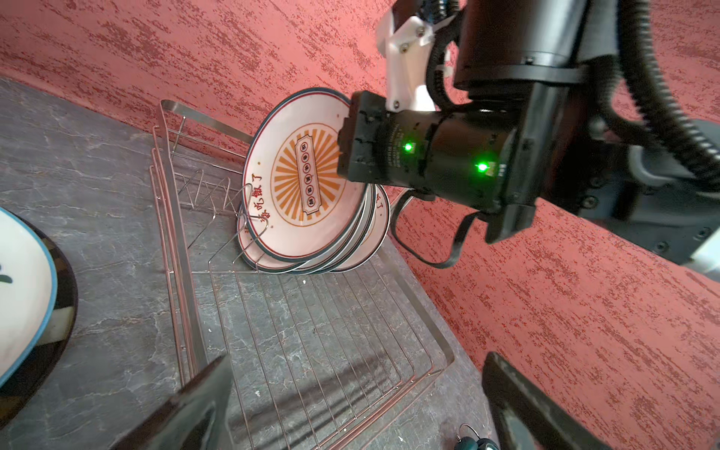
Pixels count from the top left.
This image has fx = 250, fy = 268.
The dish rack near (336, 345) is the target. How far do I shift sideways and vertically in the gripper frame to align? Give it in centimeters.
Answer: Left: 2.8 cm / down: 23.3 cm.
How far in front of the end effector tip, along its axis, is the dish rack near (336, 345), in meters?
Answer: Roughly 0.199 m.
